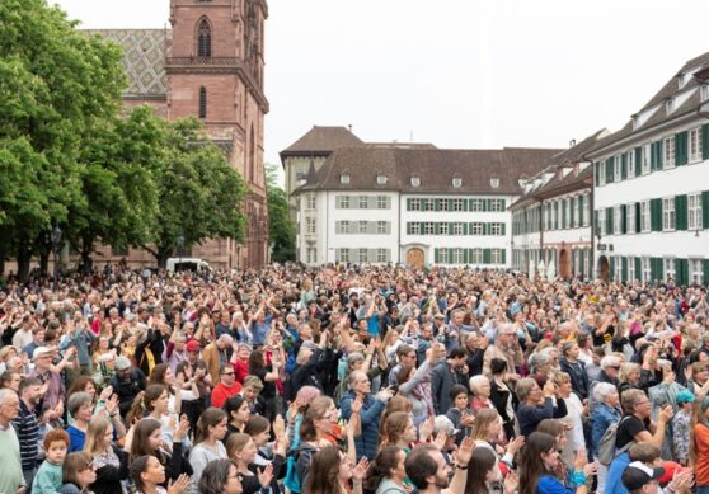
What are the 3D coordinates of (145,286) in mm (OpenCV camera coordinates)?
(-7097, 1336, 29195)

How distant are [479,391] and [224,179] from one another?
52718mm

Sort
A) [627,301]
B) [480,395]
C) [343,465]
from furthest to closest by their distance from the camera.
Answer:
[627,301] → [480,395] → [343,465]

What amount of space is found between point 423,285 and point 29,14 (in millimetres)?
16775

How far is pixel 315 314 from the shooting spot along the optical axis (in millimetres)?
18252

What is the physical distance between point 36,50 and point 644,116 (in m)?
27.9

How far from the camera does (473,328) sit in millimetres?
13813

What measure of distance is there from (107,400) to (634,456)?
177 inches

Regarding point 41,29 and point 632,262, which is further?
point 632,262

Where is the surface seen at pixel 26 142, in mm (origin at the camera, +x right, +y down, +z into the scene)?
(-10685, -3387, 27764)

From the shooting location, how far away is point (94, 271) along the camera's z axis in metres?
40.8

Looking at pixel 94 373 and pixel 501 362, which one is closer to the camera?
pixel 501 362

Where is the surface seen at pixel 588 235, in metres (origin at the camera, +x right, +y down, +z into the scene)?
(13.18, -0.65, 48.87)

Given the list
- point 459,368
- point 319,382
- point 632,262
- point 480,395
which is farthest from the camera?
point 632,262

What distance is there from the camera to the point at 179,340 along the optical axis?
39.3ft

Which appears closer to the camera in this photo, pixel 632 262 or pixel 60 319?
pixel 60 319

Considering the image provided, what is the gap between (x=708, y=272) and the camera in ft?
108

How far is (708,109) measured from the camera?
3289cm

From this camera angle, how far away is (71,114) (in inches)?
1297

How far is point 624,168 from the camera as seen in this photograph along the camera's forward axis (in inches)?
1680

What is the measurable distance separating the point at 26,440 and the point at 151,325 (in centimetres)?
635

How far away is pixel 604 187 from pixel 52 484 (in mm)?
43028

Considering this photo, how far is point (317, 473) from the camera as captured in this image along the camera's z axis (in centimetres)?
566
